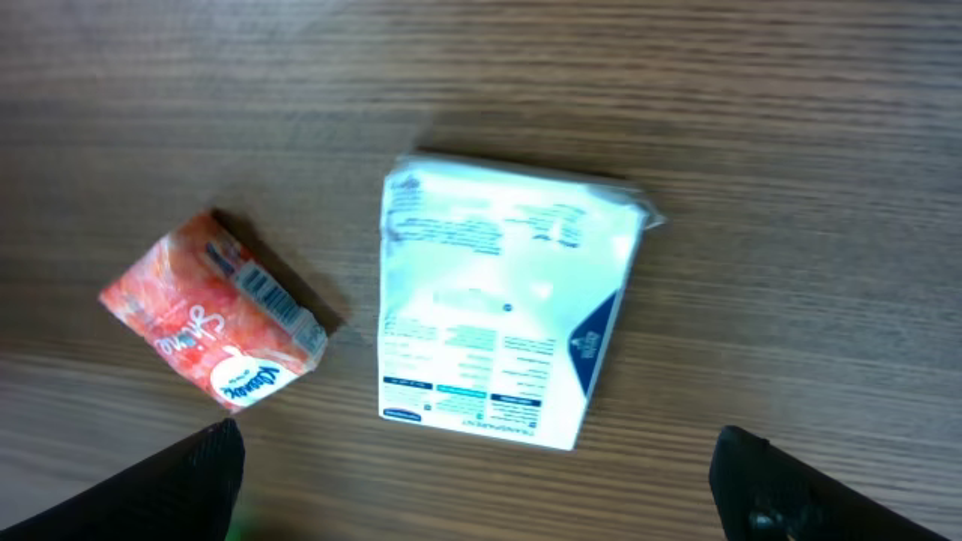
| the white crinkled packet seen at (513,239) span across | 7.9 centimetres |
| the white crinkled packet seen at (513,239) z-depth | 14.9 centimetres |
